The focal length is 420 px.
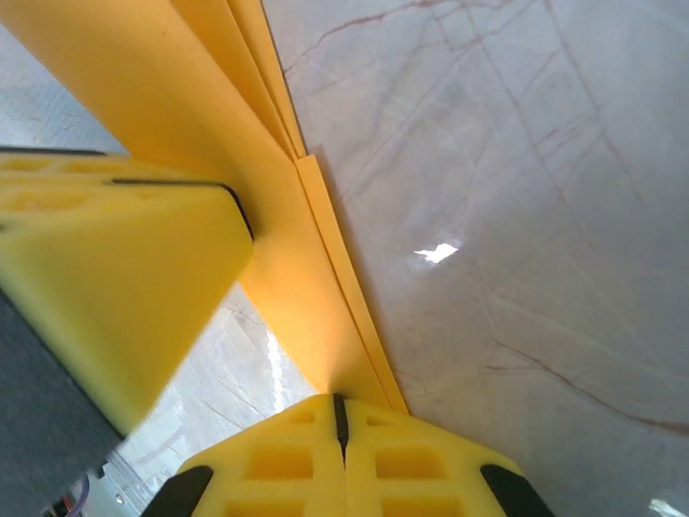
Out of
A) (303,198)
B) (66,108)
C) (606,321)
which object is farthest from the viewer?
(66,108)

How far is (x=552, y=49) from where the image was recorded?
43 mm

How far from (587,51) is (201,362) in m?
0.129

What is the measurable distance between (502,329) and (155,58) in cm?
7.7

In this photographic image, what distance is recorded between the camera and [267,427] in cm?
7.5

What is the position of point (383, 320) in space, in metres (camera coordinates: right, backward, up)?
(0.008, -0.075, -0.011)

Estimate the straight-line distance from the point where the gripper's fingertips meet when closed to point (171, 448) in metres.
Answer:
0.151

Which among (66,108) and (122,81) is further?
(66,108)

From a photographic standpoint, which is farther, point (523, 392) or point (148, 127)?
point (148, 127)

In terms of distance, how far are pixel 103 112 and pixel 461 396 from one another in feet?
0.312

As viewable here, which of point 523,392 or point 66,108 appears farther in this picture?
point 66,108

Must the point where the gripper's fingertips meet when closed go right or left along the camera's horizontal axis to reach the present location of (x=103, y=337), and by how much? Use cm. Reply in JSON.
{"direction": "left", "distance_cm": 3.3}

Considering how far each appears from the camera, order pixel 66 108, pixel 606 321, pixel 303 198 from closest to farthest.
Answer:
1. pixel 606 321
2. pixel 303 198
3. pixel 66 108

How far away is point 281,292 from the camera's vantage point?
0.086m

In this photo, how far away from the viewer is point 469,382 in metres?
0.068

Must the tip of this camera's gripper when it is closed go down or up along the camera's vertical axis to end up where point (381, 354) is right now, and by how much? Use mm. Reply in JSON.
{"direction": "up", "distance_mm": 18}

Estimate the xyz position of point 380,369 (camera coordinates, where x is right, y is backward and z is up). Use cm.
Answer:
(0.8, -7.9, -2.1)

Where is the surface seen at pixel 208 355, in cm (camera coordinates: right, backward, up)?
(-4.1, -13.1, -3.0)

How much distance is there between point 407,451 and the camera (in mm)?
69

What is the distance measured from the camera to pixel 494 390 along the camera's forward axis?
0.065 meters

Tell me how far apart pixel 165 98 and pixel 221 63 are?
0.059 feet

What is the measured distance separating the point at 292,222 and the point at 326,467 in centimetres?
4.0

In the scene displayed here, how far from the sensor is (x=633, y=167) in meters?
0.043

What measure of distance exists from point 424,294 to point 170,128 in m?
0.059

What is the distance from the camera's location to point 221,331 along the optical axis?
118 millimetres

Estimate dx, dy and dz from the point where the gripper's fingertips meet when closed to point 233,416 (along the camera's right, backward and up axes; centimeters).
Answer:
(-3.6, -4.5, -1.6)

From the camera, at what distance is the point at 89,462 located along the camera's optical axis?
61 millimetres
